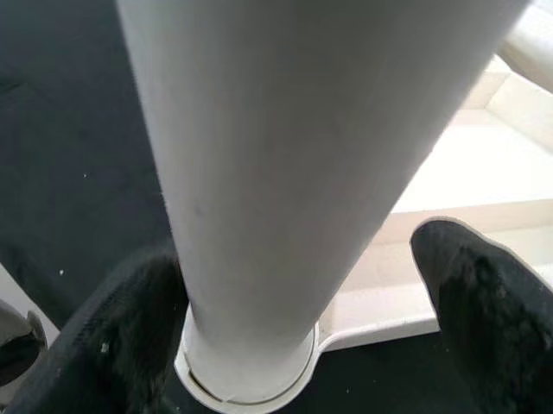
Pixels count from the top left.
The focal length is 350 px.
Can you tell if the spot at pixel <480, 341> is more than 0.1 m away from the camera? True or false? false
Could you estimate how far the spot at pixel <295, 332> is from the camera? Roughly 0.089 m.
What's the depth of the spot at pixel <270, 245> in this frame? Approximately 0.056 m.
Please report the distance between the lens and the spot at pixel <316, 295>. Roughly 0.075 m from the viewpoint.
Which one is more in the foreground, the spot at pixel <537, 286> or the spot at pixel <48, 100>? The spot at pixel <537, 286> is the nearer one.
Measure how far the spot at pixel <295, 332> and the spot at pixel <51, 165> are from each other. The distance is about 0.265 m.
What's the range from the camera to the spot at pixel <51, 165>? Approximately 0.276 m.
